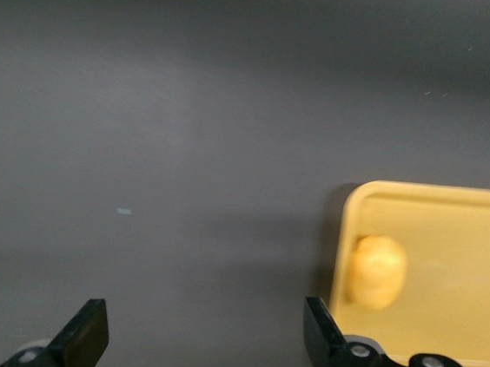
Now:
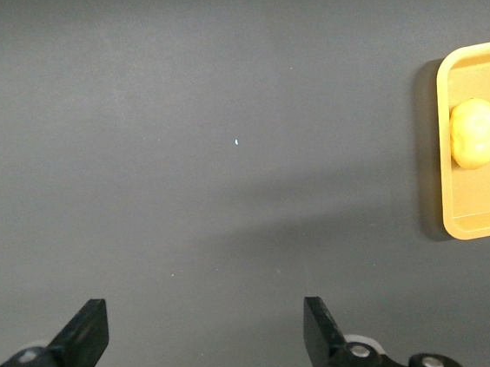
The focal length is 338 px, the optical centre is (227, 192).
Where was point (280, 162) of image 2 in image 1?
[166, 247]
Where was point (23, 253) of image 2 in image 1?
out of view
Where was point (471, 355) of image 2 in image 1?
out of view
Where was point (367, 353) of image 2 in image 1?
on the gripper
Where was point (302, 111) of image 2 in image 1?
[203, 200]
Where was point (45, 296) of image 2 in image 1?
out of view
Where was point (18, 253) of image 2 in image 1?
out of view
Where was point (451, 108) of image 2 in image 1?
[359, 237]
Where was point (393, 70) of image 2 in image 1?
[309, 183]
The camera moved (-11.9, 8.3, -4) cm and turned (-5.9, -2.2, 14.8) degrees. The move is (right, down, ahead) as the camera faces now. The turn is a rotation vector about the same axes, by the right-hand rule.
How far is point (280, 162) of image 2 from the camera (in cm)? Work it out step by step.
Match in image 1: (166, 247)
Lens distortion: small
With the camera's turn undone = (166, 247) rotated by (5.9, 2.2, -14.8) degrees = (191, 224)
Disparity in x = 191 - 280 = -89 px
Pixels from centre = 191 - 227 = -36 px
Depth = (focal length × move right - pixels from centre × move ahead) / disparity = (338 × (-11.9) - (-36) × (-4)) / (-89) = (-4022.2 - 144) / (-89) = -4166.2 / (-89) = 46.8 cm
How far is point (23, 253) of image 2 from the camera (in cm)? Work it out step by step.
Match in image 1: out of view, so can't triangulate
Depth ≈ 48.7 cm
